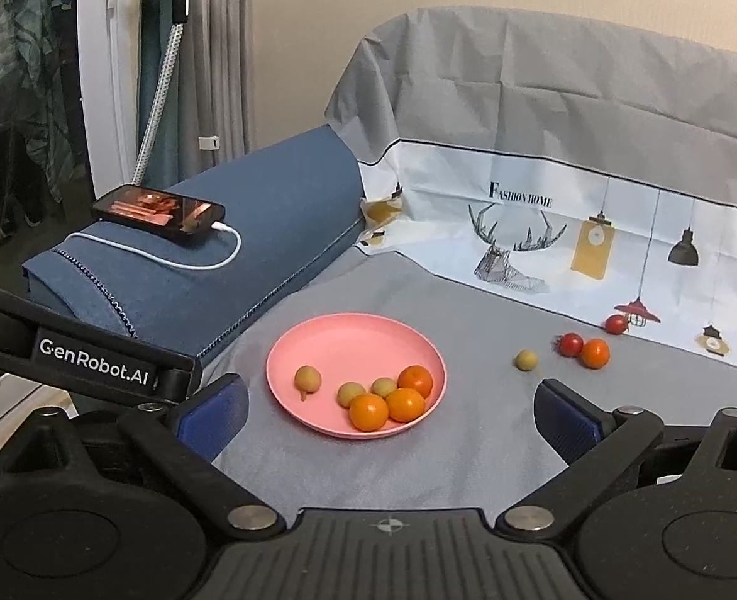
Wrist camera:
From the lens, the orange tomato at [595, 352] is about 54.5 centimetres away.
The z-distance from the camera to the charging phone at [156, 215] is 48.2 centimetres.
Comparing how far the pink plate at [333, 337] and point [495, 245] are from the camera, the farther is point [495, 245].
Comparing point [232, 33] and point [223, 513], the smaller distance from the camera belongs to point [223, 513].
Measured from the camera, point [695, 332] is 60.4 centimetres away.
